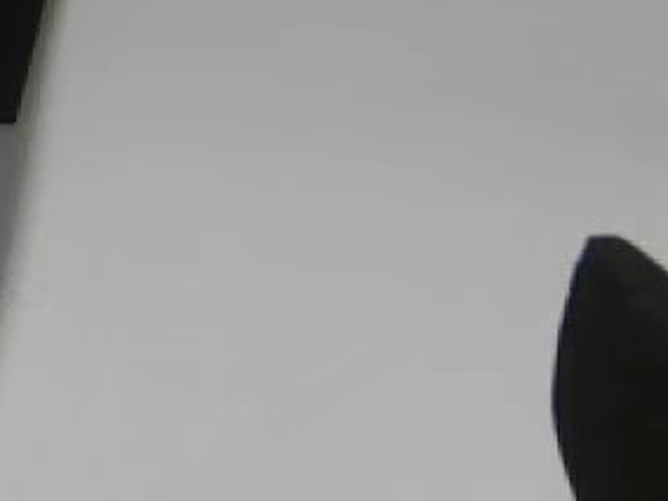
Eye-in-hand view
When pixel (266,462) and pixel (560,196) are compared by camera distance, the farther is pixel (560,196).
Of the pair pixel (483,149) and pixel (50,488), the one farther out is pixel (483,149).
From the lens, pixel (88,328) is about 36 cm away.
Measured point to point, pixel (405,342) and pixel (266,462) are 6 cm apart.
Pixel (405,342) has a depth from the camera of 37 cm.
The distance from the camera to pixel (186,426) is 35 cm.
